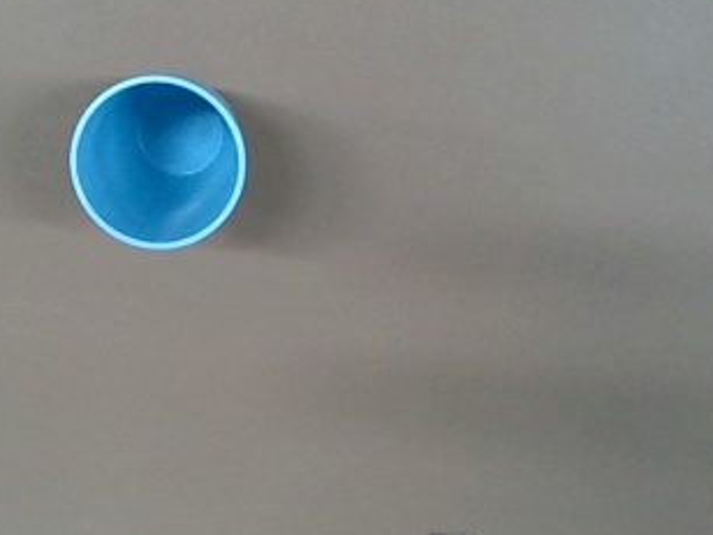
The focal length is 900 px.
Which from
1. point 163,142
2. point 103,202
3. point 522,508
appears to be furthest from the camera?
point 522,508

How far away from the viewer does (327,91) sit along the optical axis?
493mm

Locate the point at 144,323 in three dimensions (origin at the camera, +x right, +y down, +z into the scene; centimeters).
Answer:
(-12.6, 3.3, 52.3)

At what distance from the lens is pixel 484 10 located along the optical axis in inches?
19.20

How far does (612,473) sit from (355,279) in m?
0.20

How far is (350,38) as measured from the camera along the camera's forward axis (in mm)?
485

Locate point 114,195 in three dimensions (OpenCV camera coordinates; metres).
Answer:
(-0.119, -0.035, 0.428)

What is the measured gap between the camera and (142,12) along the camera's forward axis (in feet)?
1.54

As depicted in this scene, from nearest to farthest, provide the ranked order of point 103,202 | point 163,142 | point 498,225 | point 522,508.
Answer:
point 103,202 → point 163,142 → point 498,225 → point 522,508

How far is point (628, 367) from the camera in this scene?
557 millimetres

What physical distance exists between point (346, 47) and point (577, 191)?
153 mm

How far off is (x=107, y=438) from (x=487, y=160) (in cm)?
28.1

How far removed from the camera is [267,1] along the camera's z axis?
0.47 meters

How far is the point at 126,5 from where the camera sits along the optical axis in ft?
1.54

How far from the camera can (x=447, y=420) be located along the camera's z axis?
0.56 metres

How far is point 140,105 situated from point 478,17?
0.616 feet

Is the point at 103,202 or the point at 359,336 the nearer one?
the point at 103,202

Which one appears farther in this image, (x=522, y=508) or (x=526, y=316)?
(x=522, y=508)

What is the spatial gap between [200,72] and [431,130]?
132 millimetres

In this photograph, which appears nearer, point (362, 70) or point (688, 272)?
point (362, 70)

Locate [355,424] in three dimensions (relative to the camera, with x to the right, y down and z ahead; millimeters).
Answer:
(-2, 95, 554)

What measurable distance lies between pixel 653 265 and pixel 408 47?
19.0 centimetres

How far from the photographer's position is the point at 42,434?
0.54 meters
